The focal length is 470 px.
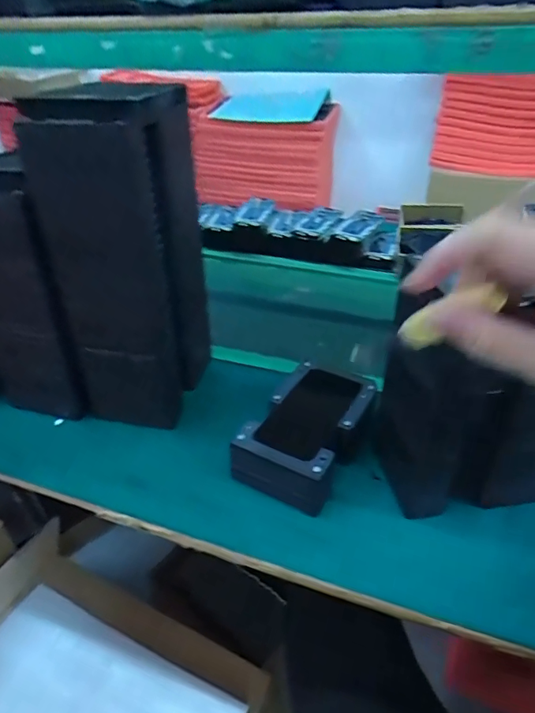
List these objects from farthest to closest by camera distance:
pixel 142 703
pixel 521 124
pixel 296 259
pixel 521 124, pixel 296 259, pixel 142 703

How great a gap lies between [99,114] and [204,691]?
710 millimetres

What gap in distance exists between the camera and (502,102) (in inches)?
66.73

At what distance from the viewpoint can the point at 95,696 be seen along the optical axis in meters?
0.629

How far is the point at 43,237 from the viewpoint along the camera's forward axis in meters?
0.492

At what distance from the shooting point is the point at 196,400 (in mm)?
674

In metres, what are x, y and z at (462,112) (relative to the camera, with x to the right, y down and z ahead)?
(0.707, -0.884, 1.691)

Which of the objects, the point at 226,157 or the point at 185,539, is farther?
the point at 226,157

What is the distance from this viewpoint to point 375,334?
849 millimetres

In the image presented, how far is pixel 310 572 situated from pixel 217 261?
0.772 meters

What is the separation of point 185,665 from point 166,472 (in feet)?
1.086

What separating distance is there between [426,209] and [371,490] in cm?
96.4

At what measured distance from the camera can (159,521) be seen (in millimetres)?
504

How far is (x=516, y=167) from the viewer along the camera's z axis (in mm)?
2054

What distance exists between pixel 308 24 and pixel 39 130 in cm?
28.9

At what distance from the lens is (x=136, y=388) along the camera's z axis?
0.607 meters

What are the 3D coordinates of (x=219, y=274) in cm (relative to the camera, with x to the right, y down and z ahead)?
(-10.4, -17.7, 101.3)

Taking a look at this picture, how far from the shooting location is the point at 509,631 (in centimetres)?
40.8

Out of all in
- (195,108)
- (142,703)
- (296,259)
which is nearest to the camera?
(142,703)

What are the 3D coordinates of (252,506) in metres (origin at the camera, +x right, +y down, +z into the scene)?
(-0.017, 0.169, 0.525)

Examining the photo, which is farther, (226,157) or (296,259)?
(226,157)

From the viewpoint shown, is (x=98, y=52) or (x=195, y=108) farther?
(x=195, y=108)

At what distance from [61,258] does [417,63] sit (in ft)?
1.416
